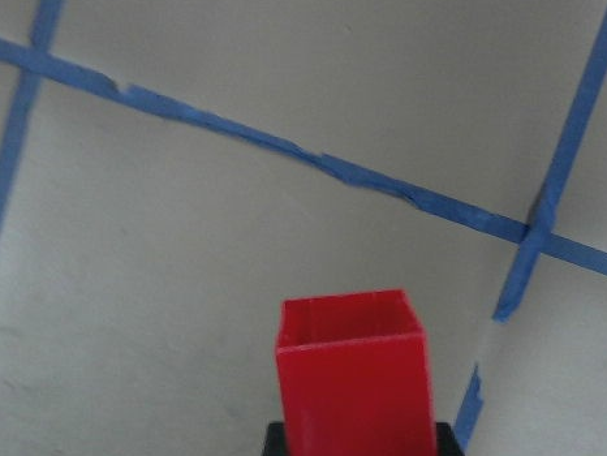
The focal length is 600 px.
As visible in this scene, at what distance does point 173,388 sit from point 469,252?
15.3 centimetres

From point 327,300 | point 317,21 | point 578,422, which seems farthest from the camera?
point 578,422

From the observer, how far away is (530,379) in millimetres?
287

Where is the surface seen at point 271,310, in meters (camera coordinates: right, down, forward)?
(-0.015, 0.039, 0.281)

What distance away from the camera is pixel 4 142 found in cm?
27.1

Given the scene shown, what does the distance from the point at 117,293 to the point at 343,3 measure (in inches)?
6.52

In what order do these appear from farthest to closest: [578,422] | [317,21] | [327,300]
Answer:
[578,422], [317,21], [327,300]

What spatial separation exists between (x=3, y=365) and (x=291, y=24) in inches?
8.08

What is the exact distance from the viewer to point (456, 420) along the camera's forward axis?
0.949 ft

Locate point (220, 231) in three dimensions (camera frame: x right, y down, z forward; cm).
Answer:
(-3.8, 0.2, 27.7)

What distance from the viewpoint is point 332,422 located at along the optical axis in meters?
0.126

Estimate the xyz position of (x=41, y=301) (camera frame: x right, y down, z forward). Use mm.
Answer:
(-121, 34, 280)

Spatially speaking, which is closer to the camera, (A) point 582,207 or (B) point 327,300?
(B) point 327,300

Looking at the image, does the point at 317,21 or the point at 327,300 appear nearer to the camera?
the point at 327,300

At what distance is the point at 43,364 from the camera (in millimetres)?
283

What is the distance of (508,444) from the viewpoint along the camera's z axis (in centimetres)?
29.1

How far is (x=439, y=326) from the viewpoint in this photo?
28.3cm

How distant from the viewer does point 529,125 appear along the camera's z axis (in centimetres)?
27.2

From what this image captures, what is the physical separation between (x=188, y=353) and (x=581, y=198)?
0.648ft

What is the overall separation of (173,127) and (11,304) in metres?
0.111

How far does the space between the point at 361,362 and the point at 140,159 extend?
18.1cm

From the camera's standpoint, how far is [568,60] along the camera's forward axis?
26.9 cm
